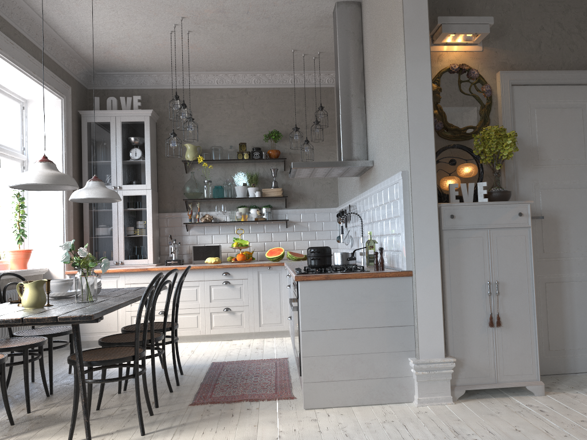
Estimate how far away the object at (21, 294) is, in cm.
327.7
